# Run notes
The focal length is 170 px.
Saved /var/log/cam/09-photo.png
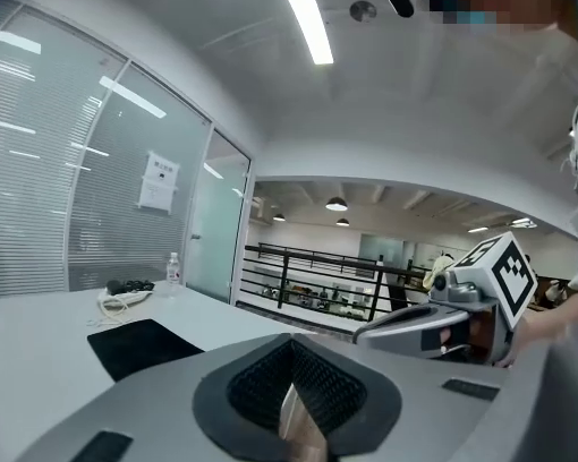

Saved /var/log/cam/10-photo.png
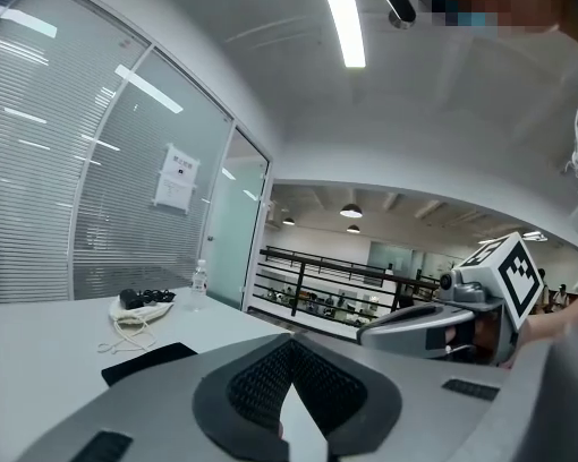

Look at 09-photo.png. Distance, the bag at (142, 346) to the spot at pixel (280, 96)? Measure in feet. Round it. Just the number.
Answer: 11
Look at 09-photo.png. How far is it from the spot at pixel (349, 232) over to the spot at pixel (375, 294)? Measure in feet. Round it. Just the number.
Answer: 10
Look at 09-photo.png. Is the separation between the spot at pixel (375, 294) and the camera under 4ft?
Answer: no
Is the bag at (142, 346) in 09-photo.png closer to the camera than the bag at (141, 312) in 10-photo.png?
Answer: yes
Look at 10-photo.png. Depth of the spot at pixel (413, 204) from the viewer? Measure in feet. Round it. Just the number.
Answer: 14
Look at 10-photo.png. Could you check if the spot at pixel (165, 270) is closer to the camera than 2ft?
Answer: no
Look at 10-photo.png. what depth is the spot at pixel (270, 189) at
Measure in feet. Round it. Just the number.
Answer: 8
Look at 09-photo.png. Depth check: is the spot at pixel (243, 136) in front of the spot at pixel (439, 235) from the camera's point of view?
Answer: yes
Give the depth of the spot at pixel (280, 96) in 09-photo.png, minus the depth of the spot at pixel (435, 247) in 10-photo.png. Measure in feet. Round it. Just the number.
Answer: -5
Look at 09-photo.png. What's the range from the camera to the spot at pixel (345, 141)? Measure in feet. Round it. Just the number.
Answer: 7
